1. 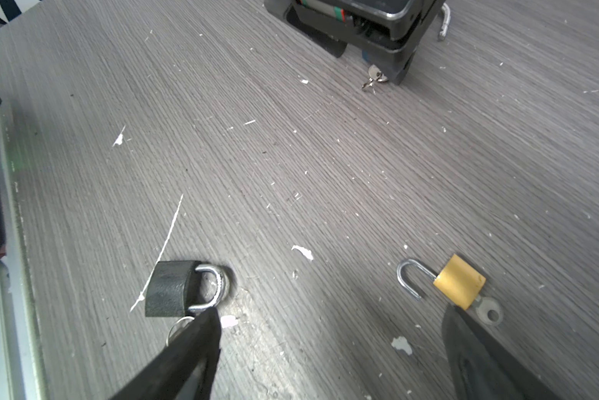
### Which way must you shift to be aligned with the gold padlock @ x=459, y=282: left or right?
right

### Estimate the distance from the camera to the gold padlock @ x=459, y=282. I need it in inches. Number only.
5.5

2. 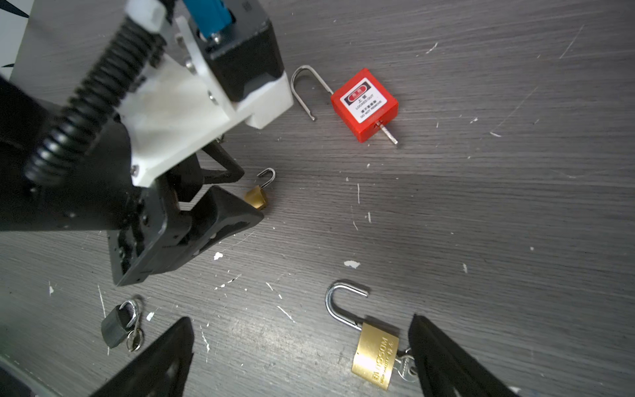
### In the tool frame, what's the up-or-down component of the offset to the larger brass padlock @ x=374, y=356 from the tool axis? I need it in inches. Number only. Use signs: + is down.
3.2

